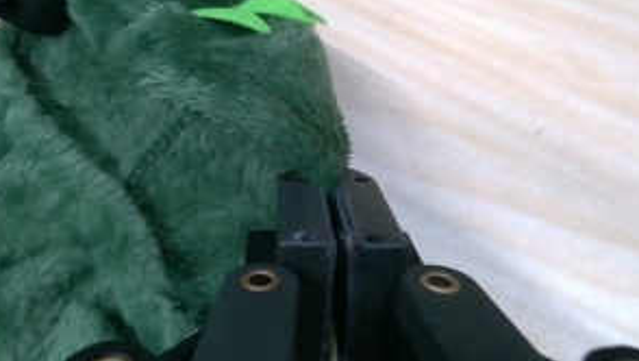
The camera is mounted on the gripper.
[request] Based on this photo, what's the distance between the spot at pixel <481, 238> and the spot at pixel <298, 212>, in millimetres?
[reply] 94 mm
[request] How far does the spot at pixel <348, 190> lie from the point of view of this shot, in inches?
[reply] 3.8 in
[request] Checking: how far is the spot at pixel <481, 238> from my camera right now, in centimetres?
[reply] 15.9 cm
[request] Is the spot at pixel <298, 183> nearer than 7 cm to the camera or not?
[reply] no
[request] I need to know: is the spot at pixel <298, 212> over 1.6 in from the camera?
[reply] yes
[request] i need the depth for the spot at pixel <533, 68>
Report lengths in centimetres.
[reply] 18.8 cm
